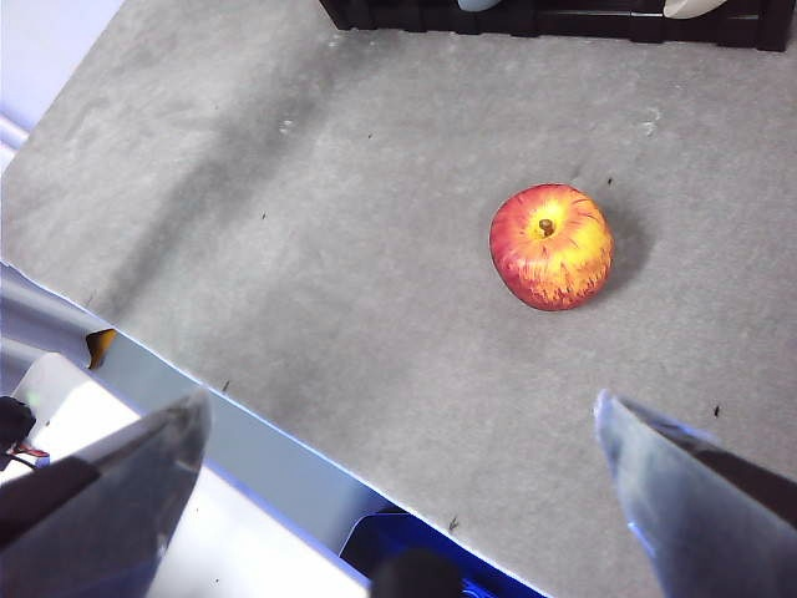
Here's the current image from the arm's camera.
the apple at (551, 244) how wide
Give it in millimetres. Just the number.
66
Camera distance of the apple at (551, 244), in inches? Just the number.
12.4
